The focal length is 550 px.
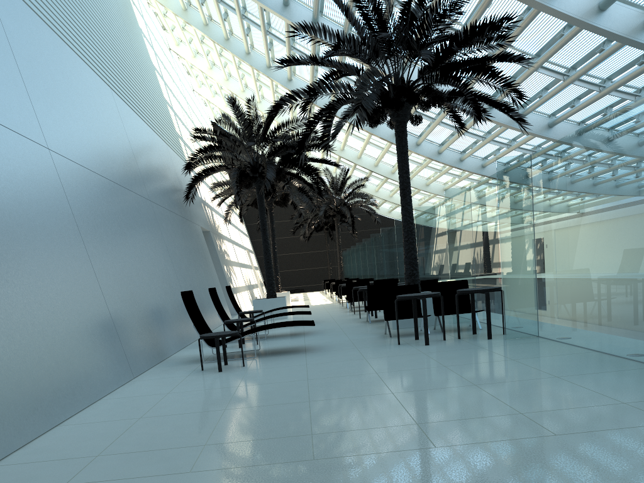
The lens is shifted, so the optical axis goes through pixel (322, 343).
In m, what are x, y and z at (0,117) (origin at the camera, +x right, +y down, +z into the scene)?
(-3.64, -2.56, 6.21)

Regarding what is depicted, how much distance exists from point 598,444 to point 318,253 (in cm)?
3863

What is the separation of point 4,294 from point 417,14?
938 centimetres

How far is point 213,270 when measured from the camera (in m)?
18.3

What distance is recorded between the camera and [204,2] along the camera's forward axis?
20.2m

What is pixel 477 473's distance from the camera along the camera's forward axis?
10.3 feet

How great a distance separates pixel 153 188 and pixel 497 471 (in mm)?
11911

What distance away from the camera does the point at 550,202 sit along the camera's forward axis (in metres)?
7.41

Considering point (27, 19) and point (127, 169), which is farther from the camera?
point (127, 169)

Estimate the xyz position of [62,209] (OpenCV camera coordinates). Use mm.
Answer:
(-3380, -1743, 7145)

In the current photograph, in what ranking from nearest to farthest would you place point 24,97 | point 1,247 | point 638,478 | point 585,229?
1. point 638,478
2. point 1,247
3. point 585,229
4. point 24,97

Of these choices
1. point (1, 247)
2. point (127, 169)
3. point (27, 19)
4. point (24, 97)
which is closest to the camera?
point (1, 247)

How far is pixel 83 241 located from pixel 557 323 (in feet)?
21.7

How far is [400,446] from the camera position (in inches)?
148

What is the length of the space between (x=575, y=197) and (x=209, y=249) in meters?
15.7

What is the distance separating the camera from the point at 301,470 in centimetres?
347

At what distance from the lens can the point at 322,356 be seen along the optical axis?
825 cm

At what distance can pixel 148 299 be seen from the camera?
382 inches

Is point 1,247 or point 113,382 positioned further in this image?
point 113,382

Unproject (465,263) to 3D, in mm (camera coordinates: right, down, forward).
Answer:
(2848, -1592, 10865)

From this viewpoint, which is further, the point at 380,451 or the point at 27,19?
the point at 27,19

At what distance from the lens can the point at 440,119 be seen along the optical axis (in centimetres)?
1875

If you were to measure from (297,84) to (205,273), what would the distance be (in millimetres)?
10095
